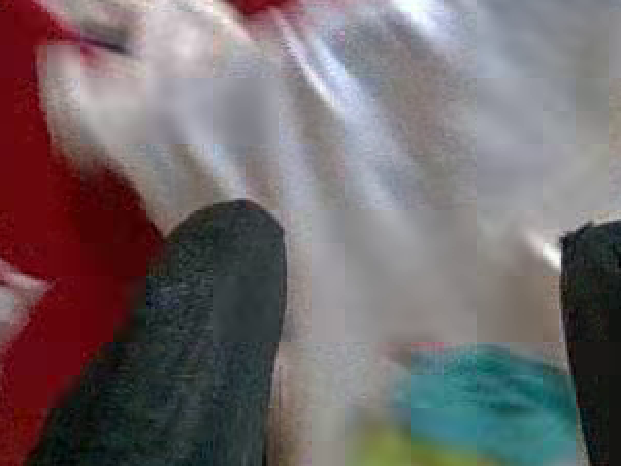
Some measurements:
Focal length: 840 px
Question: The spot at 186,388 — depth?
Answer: Depth: 0.067 m.

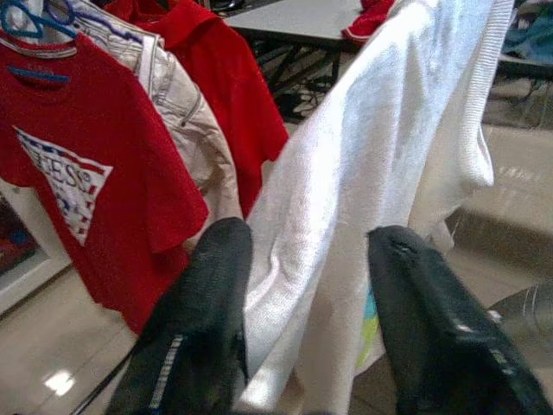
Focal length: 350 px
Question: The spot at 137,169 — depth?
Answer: Depth: 0.498 m.

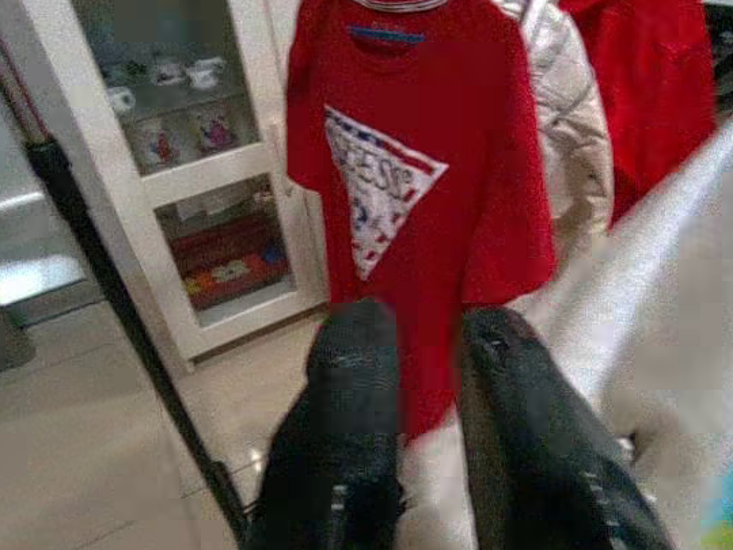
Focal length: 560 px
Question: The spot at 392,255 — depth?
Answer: Depth: 0.685 m.

